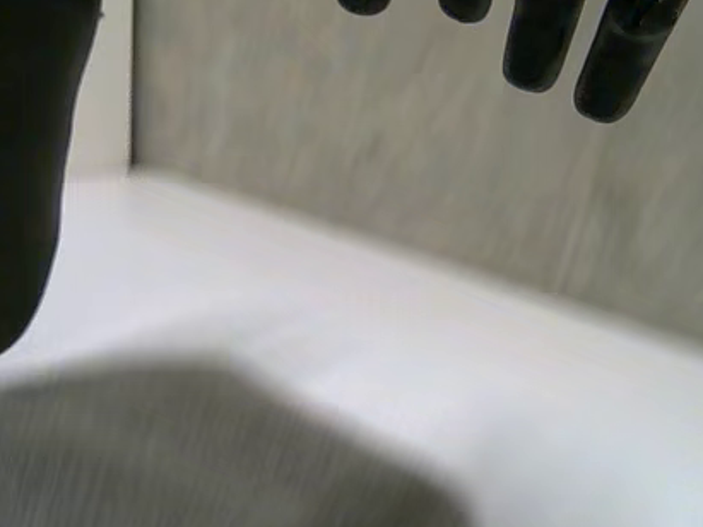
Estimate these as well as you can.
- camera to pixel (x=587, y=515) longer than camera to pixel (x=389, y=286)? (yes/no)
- No
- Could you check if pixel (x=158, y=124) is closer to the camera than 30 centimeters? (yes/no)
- No
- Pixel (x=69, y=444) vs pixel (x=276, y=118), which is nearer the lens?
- Pixel (x=69, y=444)
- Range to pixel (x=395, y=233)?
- 69.0 centimeters
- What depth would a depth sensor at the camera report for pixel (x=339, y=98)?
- 69.1 centimeters
